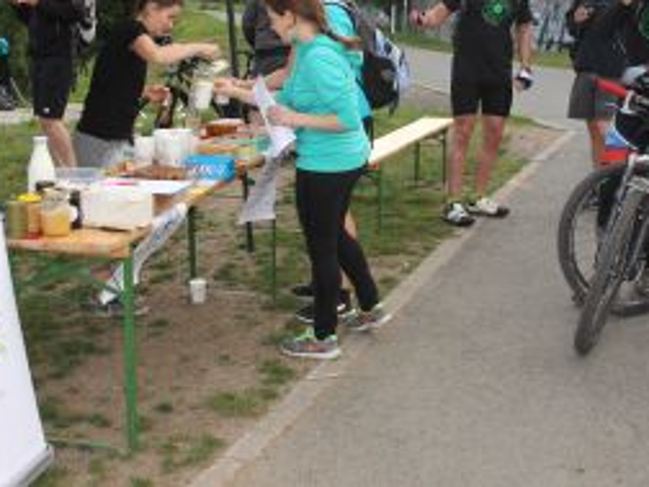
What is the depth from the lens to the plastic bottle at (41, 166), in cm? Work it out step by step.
Edge pixels: (33, 136), (35, 188)
Real size parallel to the image plane ≈ 20.8 cm
Size in the image = √((35 − 33)² + (188 − 136)²) = 52 px
Focal length ≈ 1010 px
Depth = focal length × real size ÷ size in the image = 1010 × 20.8 ÷ 52 = 404.0 cm
